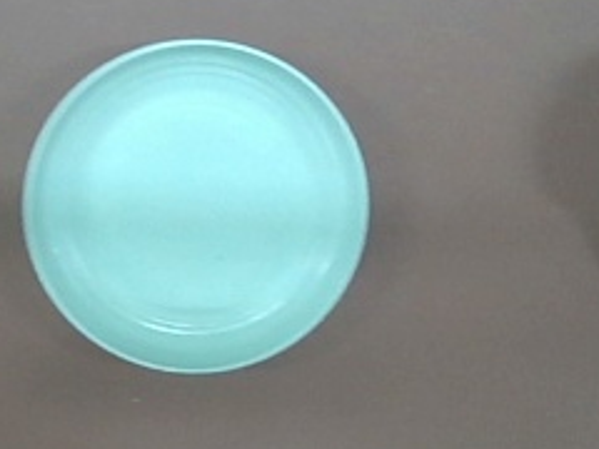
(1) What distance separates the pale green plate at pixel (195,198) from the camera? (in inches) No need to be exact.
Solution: 23 in
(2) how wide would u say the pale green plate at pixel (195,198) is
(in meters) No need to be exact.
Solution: 0.20 m
